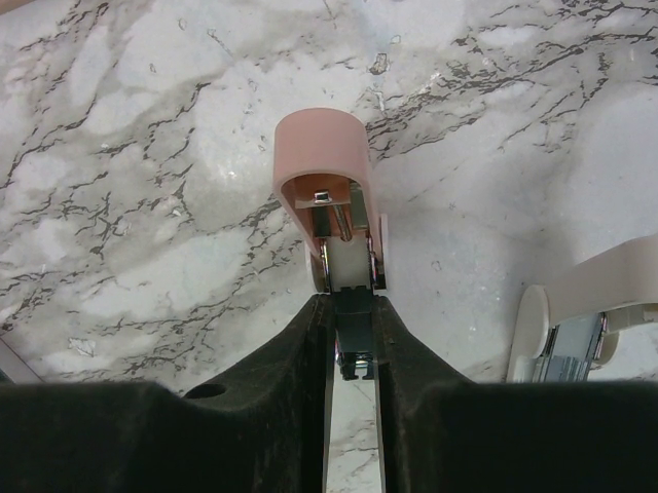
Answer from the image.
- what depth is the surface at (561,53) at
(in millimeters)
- 143 millimeters
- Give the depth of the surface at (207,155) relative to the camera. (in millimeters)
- 168 millimeters
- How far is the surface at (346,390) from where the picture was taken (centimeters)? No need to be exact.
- 18 centimeters
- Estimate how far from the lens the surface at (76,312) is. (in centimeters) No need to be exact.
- 19 centimeters
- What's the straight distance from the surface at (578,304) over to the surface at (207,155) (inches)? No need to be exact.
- 5 inches
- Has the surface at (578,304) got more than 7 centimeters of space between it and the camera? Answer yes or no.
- Yes
